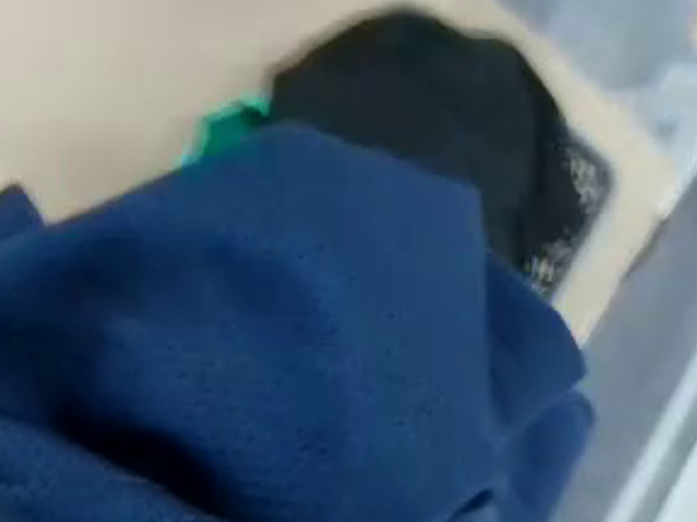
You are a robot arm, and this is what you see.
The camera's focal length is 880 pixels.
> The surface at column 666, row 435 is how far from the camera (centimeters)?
191.8 centimeters
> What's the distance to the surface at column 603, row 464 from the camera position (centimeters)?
188.9 centimeters
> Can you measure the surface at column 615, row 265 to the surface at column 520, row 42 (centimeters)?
21.8 centimeters
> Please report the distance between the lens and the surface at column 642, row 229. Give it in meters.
0.793 meters
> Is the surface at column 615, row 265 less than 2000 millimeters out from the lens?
yes
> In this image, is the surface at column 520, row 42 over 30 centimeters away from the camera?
yes
